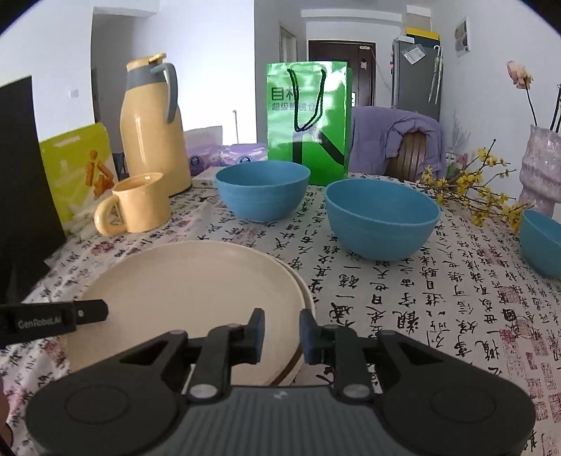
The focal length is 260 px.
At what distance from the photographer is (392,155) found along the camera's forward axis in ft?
3.306

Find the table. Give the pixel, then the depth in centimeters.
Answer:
(438, 316), 22.6 centimeters

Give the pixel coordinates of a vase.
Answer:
(542, 168)

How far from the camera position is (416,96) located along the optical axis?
2234mm

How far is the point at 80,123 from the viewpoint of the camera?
1780mm

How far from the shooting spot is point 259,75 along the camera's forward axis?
2.350 metres

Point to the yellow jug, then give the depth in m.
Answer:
(151, 130), 0.425 m

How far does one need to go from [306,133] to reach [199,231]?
0.988 feet

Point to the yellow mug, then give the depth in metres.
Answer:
(140, 203), 0.360 metres

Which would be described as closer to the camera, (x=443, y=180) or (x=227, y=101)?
(x=443, y=180)

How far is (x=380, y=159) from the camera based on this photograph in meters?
1.031

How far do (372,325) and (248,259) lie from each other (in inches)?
5.08

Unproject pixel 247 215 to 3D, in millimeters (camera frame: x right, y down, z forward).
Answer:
(-50, -54, 377)

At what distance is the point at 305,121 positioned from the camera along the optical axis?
483mm

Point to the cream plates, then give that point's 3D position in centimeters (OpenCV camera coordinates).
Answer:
[196,281], at (-7.6, 2.5, 22.5)

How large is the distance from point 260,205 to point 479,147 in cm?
178.7

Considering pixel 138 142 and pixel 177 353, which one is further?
pixel 138 142

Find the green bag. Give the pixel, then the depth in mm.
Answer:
(309,123), 480 mm

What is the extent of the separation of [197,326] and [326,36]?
16.460ft

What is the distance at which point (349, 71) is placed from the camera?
16.52 inches

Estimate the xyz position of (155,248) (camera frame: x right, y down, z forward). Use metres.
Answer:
(-0.119, -0.005, 0.228)

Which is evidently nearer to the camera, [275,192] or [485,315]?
[485,315]

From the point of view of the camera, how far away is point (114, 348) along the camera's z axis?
164 mm
